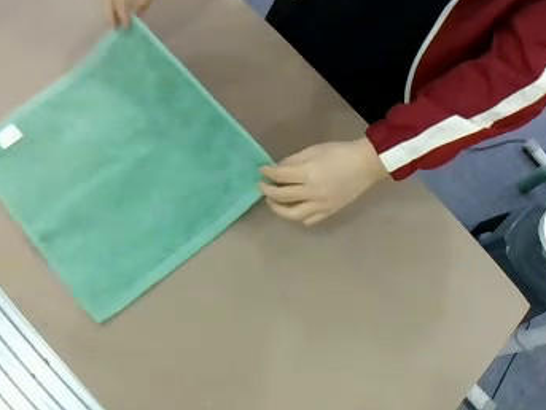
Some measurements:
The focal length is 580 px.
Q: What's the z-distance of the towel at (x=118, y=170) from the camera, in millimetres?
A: Roughly 805 mm.
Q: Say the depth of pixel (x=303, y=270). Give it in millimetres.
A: Pixel (x=303, y=270) sits about 820 mm away.
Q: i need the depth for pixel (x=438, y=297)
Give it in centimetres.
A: The depth is 86.1 cm.
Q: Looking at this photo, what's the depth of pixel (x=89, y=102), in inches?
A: The camera is 32.8 in from pixel (x=89, y=102).
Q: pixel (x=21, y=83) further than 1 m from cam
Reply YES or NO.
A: NO
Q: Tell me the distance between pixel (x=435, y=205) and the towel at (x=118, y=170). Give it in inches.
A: Straight line: 19.7 in.
